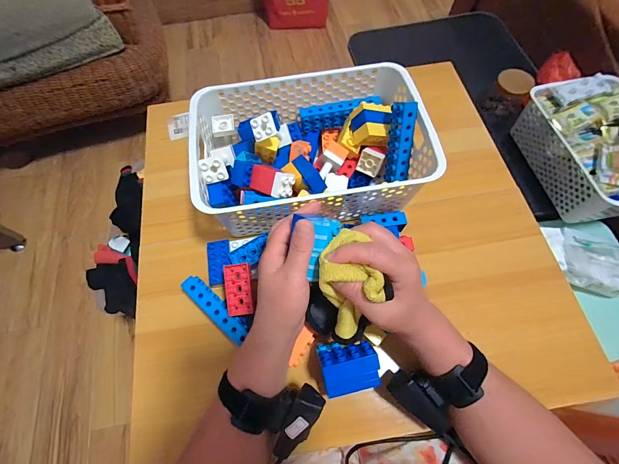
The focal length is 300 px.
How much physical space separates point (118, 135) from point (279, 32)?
936mm

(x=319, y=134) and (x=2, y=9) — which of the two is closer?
(x=319, y=134)

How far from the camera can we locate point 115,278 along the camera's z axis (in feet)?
2.071

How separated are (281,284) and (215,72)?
4.604 feet

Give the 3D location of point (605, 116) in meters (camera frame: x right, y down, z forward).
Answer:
(0.616, -0.241, 0.660)

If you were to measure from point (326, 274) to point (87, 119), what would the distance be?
1.164 meters

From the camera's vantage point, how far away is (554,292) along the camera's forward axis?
0.415 m

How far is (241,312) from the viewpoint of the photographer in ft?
1.217

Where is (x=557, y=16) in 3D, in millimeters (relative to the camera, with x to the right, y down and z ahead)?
(636, -555, 813)

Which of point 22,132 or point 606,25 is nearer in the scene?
point 606,25

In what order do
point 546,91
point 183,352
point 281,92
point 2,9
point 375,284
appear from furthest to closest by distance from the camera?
point 2,9 > point 546,91 > point 281,92 > point 183,352 > point 375,284

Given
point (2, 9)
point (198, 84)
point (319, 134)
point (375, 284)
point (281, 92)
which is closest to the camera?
point (375, 284)

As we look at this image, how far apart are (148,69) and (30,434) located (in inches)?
43.40

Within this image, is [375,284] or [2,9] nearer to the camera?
[375,284]

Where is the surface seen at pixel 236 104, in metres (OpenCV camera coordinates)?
(-0.111, -0.193, 0.449)

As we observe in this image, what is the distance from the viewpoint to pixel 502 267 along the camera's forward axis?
42.9 centimetres

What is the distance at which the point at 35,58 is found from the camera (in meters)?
0.828

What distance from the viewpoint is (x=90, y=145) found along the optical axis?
1170mm

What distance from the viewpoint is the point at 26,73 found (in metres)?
0.838

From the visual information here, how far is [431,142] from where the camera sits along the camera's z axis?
0.382m

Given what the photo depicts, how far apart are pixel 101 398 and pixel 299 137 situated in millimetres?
883

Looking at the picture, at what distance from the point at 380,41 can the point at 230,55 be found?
796 millimetres

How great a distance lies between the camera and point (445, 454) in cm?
35.8
